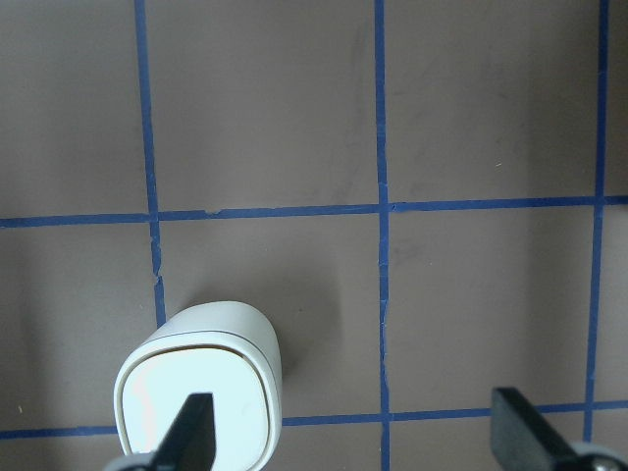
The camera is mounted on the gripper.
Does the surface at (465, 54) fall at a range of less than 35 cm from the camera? nope
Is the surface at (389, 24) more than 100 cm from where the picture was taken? nope
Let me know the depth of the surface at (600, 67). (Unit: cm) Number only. 47.3
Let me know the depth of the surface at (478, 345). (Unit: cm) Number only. 50.8
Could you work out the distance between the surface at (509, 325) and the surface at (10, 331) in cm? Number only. 54.7
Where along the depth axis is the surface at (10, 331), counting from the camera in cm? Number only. 48.7
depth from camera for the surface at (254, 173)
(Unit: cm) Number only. 47.4
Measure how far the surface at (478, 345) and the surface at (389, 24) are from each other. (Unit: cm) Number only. 35.9
